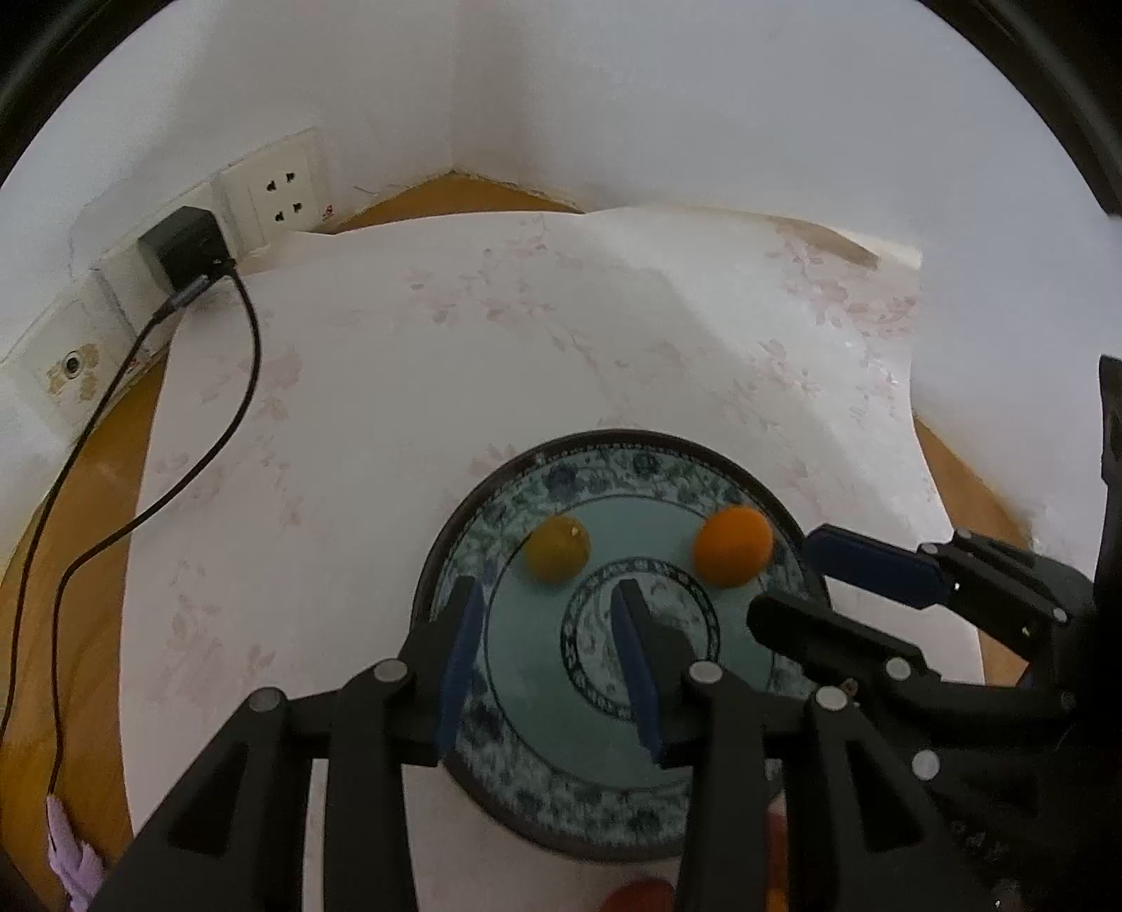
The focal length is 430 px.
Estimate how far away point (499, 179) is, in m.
0.341
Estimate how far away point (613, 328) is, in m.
0.248
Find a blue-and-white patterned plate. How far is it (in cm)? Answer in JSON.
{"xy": [632, 436], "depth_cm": 18.6}
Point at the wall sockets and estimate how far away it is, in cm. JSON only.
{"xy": [280, 196], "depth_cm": 21.3}
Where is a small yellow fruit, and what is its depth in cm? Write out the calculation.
Pixel: (555, 550)
Edges: (534, 530), (579, 572)
Size in the image = √((579 - 534)² + (572 - 530)²) = 62 px
Actual size ≈ 2.3 cm
Depth = focal length · actual size / size in the image = 430 · 2.3 / 62 = 16.0 cm
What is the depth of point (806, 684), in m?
0.145
